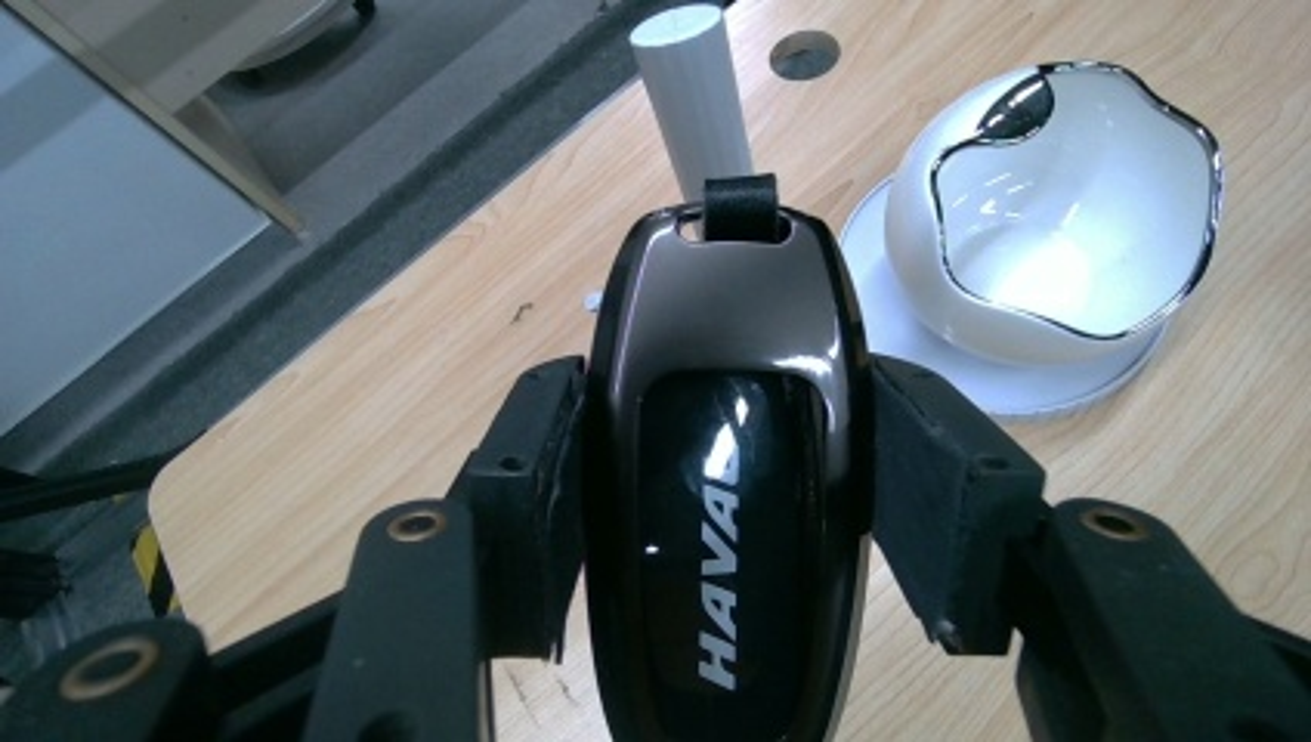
The key fob at (725, 418) and the white bowl at (1052, 196) sit about 0.332 m from each other.
Between the white bowl at (1052, 196) and the key fob at (725, 418), the greater distance from the camera belongs to the white bowl.
The span of the white bowl at (1052, 196) from edge to edge is 0.136 m.
